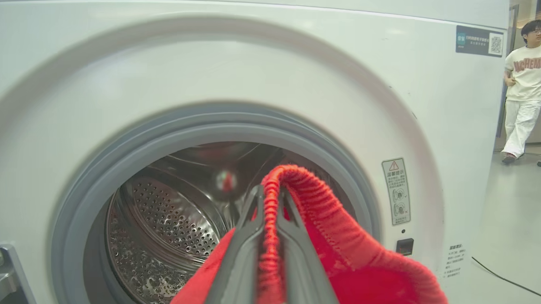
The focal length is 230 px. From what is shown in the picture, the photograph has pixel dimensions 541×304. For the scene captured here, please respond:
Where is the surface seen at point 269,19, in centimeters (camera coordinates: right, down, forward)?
(-0.1, -8.9, 15.4)

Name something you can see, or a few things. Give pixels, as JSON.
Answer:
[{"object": "person", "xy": [526, 82]}]

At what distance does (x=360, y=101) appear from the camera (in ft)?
0.619

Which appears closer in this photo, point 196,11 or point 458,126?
point 196,11

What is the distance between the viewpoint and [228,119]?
17.1cm

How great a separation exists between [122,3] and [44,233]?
6.68 inches

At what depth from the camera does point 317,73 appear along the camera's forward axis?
0.176 metres

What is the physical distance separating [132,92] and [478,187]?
1.023ft

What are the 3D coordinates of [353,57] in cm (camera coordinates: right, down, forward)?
(6.2, -7.0, 17.2)

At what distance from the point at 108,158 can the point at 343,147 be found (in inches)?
7.09

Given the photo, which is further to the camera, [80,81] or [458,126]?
[458,126]

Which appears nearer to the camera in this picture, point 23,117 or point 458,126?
point 23,117

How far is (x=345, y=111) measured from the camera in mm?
188

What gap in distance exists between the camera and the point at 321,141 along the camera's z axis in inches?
7.31

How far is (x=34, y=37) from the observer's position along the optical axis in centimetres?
12.7

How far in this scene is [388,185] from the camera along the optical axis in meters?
0.216

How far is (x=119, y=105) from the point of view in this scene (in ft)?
0.500

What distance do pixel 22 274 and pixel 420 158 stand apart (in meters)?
0.340
